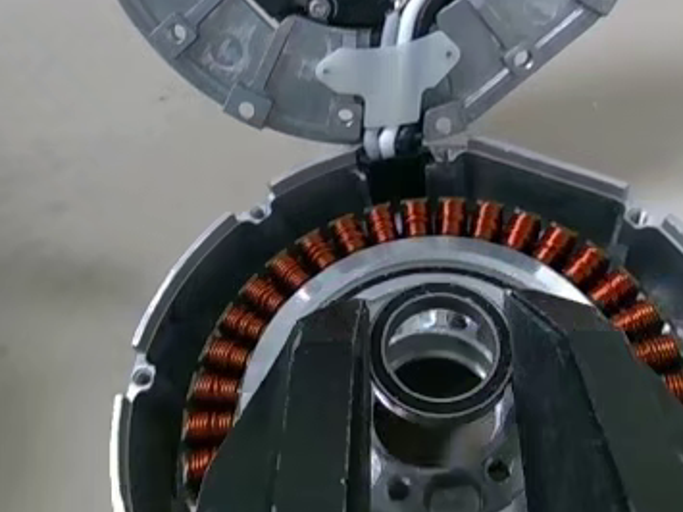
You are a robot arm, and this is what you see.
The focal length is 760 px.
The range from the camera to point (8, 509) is 135 mm.
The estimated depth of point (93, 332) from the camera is 152 mm.
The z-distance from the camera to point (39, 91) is 192 mm.
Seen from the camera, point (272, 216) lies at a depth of 127 mm.
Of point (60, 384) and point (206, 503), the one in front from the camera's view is point (206, 503).
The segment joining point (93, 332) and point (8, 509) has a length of 36 mm.
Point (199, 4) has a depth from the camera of 120 mm.
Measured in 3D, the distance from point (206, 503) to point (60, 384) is 93 mm.
